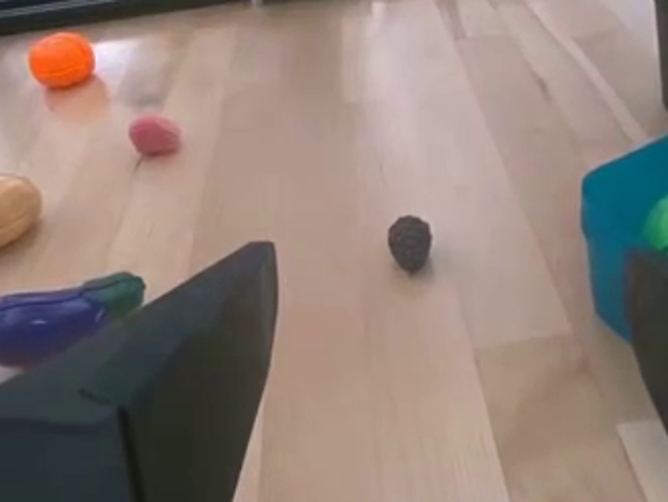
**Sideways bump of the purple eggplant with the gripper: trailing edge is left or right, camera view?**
right

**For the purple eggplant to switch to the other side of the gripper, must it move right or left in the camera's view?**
right

